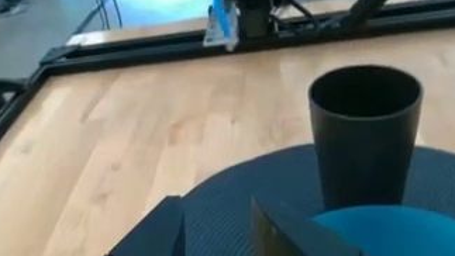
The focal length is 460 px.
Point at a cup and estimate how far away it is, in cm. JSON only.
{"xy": [366, 96], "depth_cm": 35.2}
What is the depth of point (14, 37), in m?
3.777
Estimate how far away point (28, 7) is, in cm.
445.3
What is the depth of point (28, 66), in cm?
319.6
